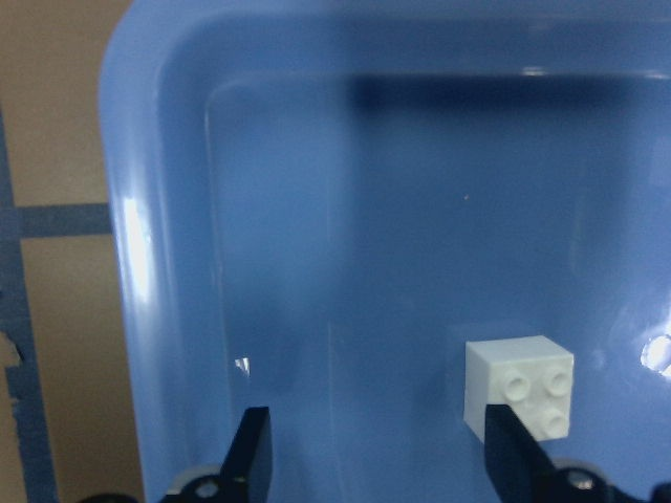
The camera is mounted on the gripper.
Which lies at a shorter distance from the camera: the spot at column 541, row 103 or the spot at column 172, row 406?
The spot at column 172, row 406
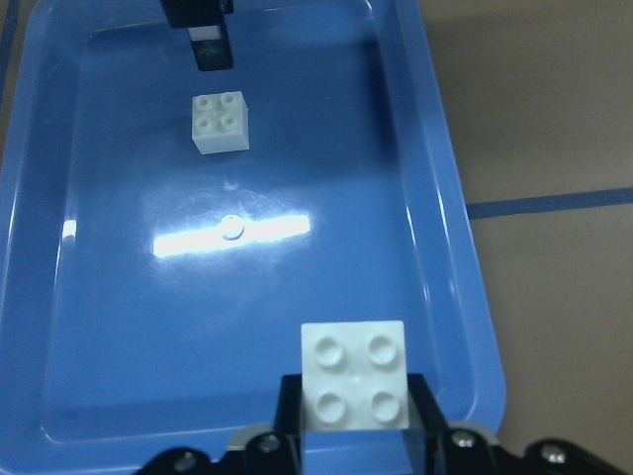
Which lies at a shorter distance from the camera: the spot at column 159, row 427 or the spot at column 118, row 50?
The spot at column 159, row 427
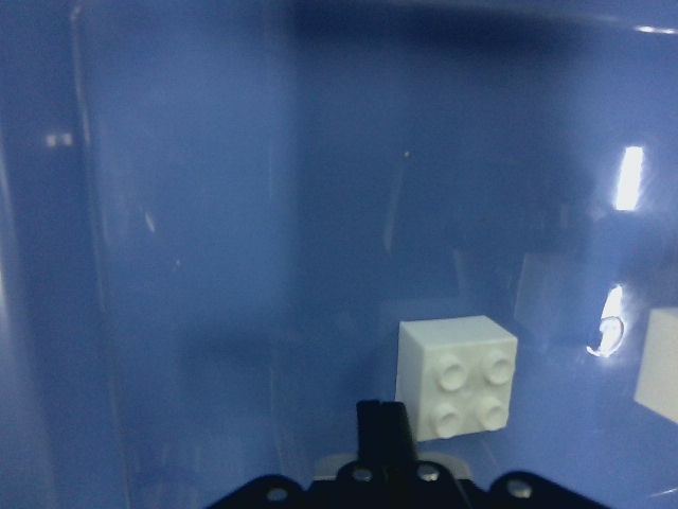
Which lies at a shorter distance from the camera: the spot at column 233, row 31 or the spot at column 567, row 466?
The spot at column 233, row 31
